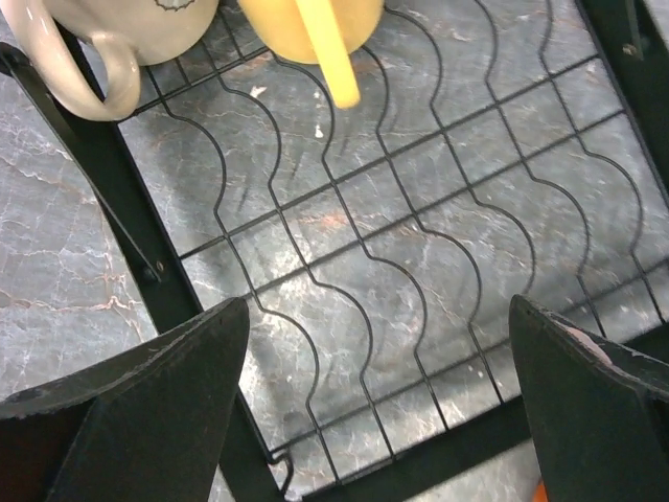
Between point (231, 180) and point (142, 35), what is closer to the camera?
point (142, 35)

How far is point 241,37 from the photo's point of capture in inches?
11.64

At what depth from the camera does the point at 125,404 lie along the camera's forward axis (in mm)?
83

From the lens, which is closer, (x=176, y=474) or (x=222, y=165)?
(x=176, y=474)

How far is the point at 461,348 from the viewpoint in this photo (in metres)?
0.279

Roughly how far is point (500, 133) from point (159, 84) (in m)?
0.220

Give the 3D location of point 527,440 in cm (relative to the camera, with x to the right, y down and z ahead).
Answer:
(10.2, 10.0, 22.7)

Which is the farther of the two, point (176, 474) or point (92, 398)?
point (176, 474)

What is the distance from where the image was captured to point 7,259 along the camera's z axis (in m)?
0.314

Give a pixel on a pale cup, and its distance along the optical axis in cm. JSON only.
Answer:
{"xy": [110, 26], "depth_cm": 23.6}

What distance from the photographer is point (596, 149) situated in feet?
0.866

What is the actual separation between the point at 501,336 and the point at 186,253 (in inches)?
7.90

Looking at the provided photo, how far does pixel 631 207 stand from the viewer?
261mm

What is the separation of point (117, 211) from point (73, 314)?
0.113m

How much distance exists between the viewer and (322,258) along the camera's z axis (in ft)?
0.924

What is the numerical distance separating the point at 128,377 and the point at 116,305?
23.9 centimetres

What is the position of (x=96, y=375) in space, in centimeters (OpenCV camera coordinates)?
(-4.5, 2.4, 9.2)

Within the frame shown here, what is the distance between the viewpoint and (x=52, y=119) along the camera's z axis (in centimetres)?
21.4
